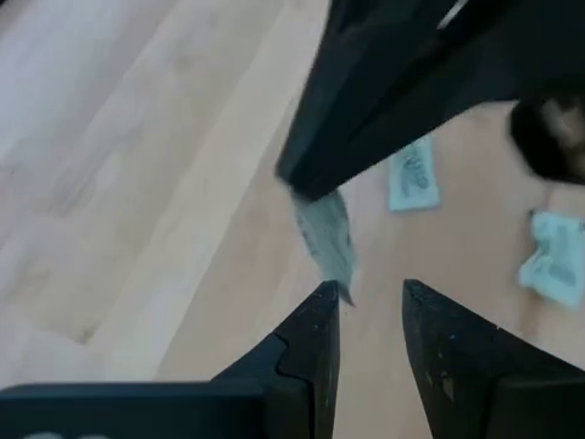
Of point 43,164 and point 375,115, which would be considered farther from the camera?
point 43,164

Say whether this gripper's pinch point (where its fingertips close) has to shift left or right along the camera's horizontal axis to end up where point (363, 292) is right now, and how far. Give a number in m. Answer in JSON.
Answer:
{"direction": "right", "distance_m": 0.022}

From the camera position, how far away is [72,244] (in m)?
0.275

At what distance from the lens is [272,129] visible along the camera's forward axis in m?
0.291

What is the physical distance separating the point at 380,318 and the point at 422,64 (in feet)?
0.541

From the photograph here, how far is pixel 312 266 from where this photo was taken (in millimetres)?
243

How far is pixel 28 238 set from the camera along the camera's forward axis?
11.11 inches

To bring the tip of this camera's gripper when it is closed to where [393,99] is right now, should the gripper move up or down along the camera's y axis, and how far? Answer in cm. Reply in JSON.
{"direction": "up", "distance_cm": 4.7}

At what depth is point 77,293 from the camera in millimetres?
259

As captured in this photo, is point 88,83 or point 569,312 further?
point 88,83

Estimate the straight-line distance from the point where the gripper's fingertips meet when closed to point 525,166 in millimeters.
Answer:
97

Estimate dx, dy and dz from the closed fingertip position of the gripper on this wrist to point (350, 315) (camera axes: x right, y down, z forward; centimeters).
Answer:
(1.3, 3.6, 11.9)

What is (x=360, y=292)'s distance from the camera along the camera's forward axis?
0.232m

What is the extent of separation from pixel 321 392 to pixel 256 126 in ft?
0.821

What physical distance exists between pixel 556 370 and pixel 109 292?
254 millimetres

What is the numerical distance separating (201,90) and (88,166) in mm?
100

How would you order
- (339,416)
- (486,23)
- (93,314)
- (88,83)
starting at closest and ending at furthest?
(486,23) < (339,416) < (93,314) < (88,83)

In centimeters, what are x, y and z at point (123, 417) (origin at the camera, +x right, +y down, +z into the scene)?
(-1.5, 1.8, 3.7)

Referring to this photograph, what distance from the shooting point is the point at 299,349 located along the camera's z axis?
6.8 centimetres

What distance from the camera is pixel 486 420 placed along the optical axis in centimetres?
5.8

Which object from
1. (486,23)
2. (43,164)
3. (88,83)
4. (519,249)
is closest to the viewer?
(486,23)

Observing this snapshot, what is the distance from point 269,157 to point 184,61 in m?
0.123

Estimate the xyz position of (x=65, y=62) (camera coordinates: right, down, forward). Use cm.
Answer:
(-18.9, -13.2, 35.1)

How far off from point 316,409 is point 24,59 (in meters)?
0.412

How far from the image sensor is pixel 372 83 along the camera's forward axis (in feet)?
0.275

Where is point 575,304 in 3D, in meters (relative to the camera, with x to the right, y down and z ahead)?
(0.158, 0.047, 0.203)

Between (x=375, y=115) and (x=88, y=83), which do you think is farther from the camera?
(x=88, y=83)
